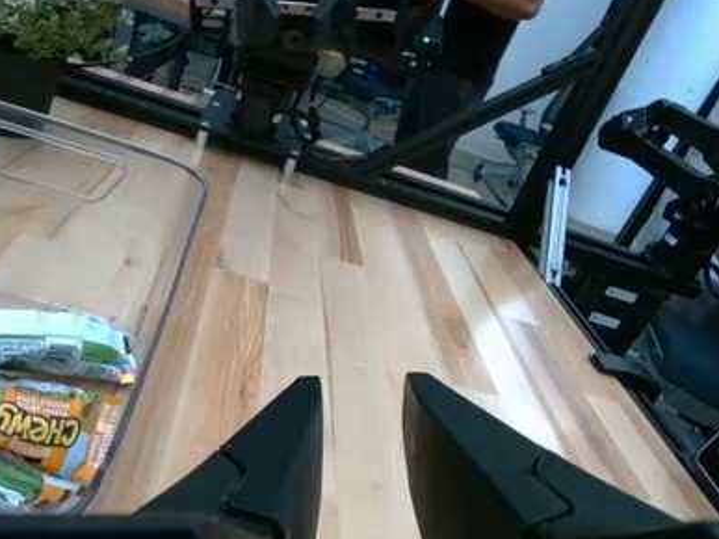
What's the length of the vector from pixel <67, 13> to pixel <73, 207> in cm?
As the crow flies, pixel <67, 13> to pixel <73, 207> is 16.2 cm.
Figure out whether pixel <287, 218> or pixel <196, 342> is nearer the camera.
Of pixel <196, 342> and pixel <287, 218>, the lower depth value goes to pixel <196, 342>.
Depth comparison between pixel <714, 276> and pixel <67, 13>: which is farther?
As for pixel <714, 276> and pixel <67, 13>, the farther away is pixel <714, 276>.
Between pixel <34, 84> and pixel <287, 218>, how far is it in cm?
Straight-line distance, pixel <287, 218> to pixel <34, 84>: 26.1 cm.
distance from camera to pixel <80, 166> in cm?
The camera sees pixel <80, 166> at a depth of 54.5 cm.
